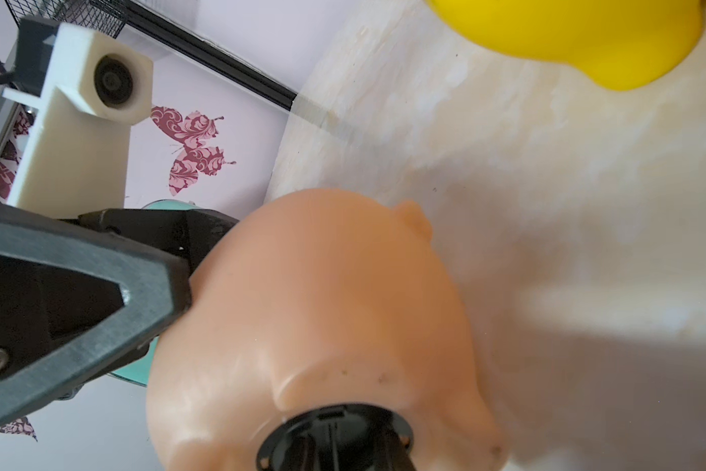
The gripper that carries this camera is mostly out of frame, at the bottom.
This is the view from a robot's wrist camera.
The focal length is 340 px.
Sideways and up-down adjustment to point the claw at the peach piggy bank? Move 0.5 cm to the left and 3.9 cm up.
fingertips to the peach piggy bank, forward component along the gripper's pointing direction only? Close to 0.5 cm.
